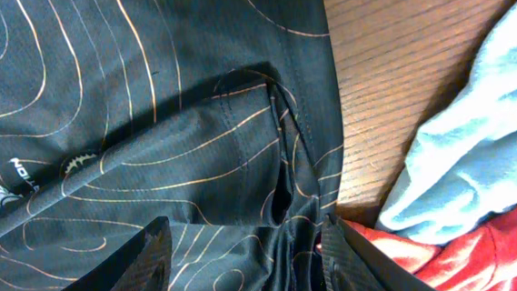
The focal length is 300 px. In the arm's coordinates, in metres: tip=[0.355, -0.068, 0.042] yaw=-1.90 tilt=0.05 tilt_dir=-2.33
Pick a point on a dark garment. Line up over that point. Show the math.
Dark garment: pixel (149, 104)
Spot straight below the gripper: (240, 160)
Offset right in the picture ~ -0.039 m
Offset up in the picture ~ 0.026 m
Picture right, in the arm's axes = (cos(yaw), sin(yaw)) = (cos(-1.90), sin(-1.90)) = (-0.323, -0.946)
Picture up, in the arm's axes = (-sin(yaw), cos(yaw)) = (0.946, -0.323)
Move = offset right * picture right + offset up * picture up = -0.039 * (-0.323, -0.946) + 0.026 * (0.946, -0.323) = (0.037, 0.028) m
New position = tip + move = (0.355, -0.068) + (0.037, 0.028) = (0.392, -0.040) m
Distance to move = sqrt(0.037**2 + 0.028**2) = 0.046 m
Lined up before the move (within 0.02 m)? 0.046 >= 0.02, so no
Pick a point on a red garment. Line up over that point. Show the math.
Red garment: pixel (486, 264)
Spot straight below the gripper: (240, 160)
Offset right in the picture ~ 0.123 m
Offset up in the picture ~ -0.050 m
Picture right, in the arm's axes = (cos(yaw), sin(yaw)) = (cos(-1.90), sin(-1.90)) = (-0.323, -0.946)
Picture up, in the arm's axes = (-sin(yaw), cos(yaw)) = (0.946, -0.323)
Move = offset right * picture right + offset up * picture up = 0.123 * (-0.323, -0.946) + (-0.050) * (0.946, -0.323) = (-0.087, -0.100) m
New position = tip + move = (0.355, -0.068) + (-0.087, -0.100) = (0.268, -0.168) m
Distance to move = sqrt((-0.087)**2 + (-0.100)**2) = 0.133 m
Lined up before the move (within 0.02 m)? 0.133 >= 0.02, so no
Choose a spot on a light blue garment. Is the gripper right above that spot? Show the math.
Light blue garment: pixel (470, 173)
Spot straight below the gripper: (240, 160)
Offset right in the picture ~ 0.107 m
Offset up in the picture ~ -0.005 m
Picture right, in the arm's axes = (cos(yaw), sin(yaw)) = (cos(-1.90), sin(-1.90)) = (-0.323, -0.946)
Picture up, in the arm's axes = (-sin(yaw), cos(yaw)) = (0.946, -0.323)
Move = offset right * picture right + offset up * picture up = 0.107 * (-0.323, -0.946) + (-0.005) * (0.946, -0.323) = (-0.039, -0.100) m
New position = tip + move = (0.355, -0.068) + (-0.039, -0.100) = (0.316, -0.168) m
Distance to move = sqrt((-0.039)**2 + (-0.100)**2) = 0.107 m
Lined up (within 0.02 m)? 0.107 >= 0.02, so no
